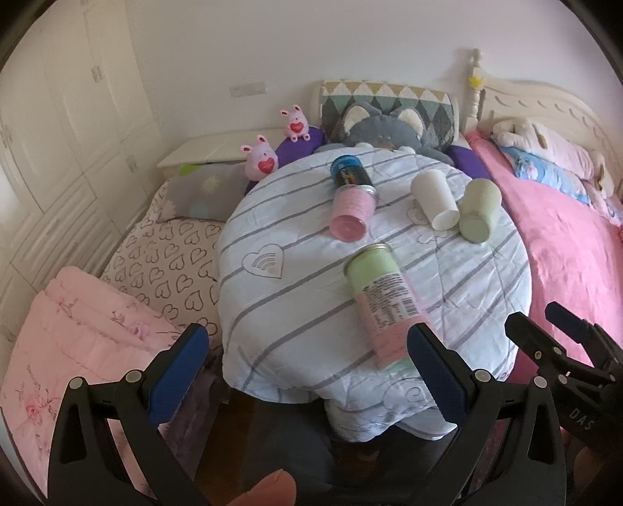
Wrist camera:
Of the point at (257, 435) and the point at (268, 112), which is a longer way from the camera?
point at (268, 112)
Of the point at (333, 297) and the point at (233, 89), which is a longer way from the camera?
point at (233, 89)
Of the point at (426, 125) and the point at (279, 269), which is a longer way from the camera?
point at (426, 125)
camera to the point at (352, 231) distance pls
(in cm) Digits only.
34.2
